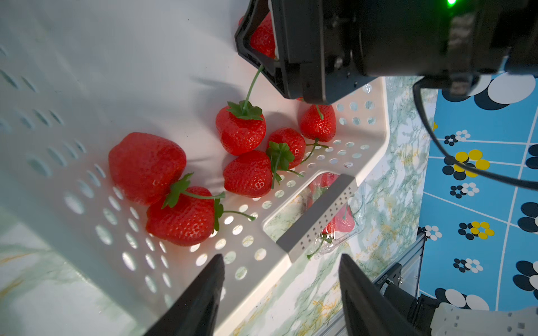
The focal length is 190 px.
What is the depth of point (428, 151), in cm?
55.4
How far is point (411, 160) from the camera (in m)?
0.48
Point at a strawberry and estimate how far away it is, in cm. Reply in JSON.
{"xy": [146, 159], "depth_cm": 11.6}
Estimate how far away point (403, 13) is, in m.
0.08
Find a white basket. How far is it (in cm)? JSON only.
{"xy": [113, 69], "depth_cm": 11.9}
